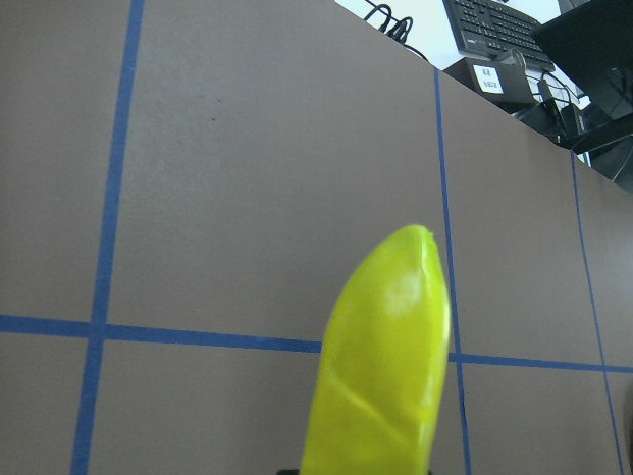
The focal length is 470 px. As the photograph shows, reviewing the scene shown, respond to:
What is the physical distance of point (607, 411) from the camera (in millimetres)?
748

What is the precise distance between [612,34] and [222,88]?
0.75m

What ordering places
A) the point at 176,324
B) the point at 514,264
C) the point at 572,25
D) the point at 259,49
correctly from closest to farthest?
the point at 176,324
the point at 259,49
the point at 514,264
the point at 572,25

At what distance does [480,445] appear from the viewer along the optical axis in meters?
0.53

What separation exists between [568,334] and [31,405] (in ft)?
2.35

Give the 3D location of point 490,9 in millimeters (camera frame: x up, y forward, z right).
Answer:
(518, 1071, 396)

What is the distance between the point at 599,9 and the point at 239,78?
2.205 ft

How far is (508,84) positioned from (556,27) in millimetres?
123

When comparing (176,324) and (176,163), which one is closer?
(176,324)

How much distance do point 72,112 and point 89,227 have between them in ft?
0.28

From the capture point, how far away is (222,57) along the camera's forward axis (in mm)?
432

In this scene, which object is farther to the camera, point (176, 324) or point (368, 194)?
point (368, 194)

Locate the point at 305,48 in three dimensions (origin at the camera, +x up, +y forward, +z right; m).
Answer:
(0.201, 0.504, -0.012)

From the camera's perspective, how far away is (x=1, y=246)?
291 millimetres

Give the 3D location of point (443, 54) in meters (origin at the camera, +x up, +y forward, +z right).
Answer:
(0.350, 0.903, 0.243)

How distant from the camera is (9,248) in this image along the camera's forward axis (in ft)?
0.96

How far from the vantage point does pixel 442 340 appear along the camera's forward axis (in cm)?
13.5

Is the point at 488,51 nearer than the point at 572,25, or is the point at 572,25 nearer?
the point at 572,25

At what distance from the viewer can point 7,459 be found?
0.27m

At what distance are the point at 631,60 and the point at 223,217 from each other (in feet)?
2.84

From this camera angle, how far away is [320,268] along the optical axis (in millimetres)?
447

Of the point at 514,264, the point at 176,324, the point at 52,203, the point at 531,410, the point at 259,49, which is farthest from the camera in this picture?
the point at 514,264

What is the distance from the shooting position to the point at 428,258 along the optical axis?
14.6cm
